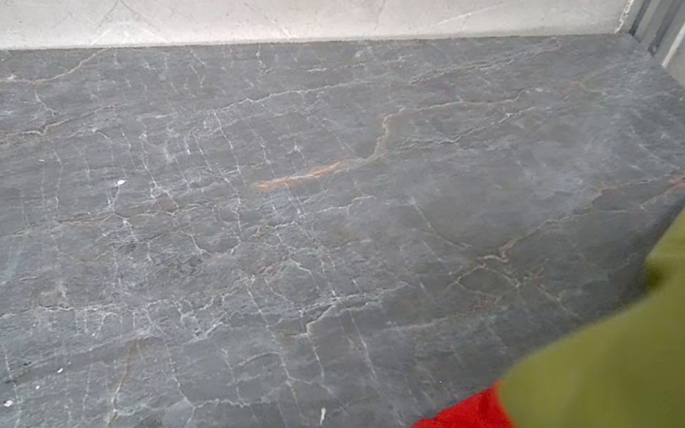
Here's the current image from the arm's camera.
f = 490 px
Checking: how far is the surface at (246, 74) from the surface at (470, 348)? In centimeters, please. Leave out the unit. 24.6
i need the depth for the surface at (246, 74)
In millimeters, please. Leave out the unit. 364
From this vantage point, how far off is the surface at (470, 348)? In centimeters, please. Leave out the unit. 21.8
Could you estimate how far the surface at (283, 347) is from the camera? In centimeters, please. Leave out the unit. 21.0
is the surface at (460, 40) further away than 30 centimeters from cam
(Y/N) Y
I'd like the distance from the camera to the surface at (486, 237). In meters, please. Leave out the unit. 0.265
